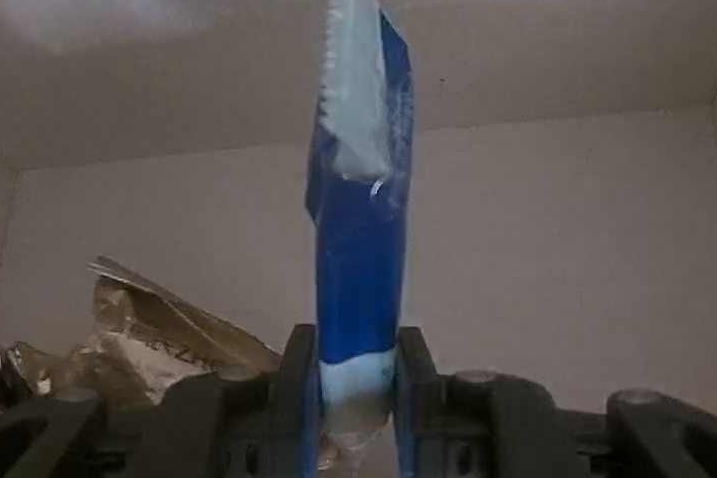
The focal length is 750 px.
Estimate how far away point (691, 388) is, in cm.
20.0
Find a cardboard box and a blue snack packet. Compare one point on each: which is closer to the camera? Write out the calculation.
Cardboard box: pixel (663, 176), depth: about 23.4 cm
Blue snack packet: pixel (361, 154), depth: about 9.3 cm
Compare the depths: 9.3 < 23.4
Closer: blue snack packet
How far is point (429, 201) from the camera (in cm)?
24.8
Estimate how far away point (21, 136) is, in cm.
26.7
